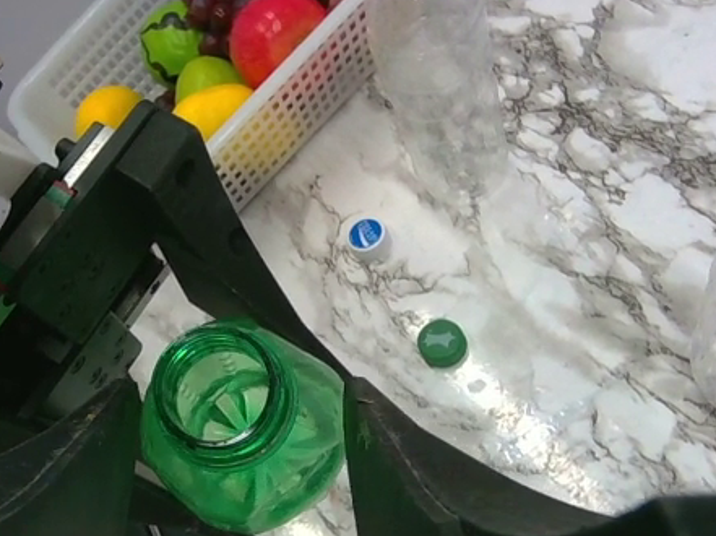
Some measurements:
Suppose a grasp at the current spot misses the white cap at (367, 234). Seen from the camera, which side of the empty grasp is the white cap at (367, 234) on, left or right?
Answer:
right
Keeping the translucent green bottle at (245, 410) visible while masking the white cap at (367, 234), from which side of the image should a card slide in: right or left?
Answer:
right
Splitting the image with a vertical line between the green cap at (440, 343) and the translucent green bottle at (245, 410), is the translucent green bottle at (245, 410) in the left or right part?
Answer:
left
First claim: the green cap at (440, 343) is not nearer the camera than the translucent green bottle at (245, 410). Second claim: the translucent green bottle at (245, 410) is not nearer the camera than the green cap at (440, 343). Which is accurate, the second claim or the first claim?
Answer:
the first claim
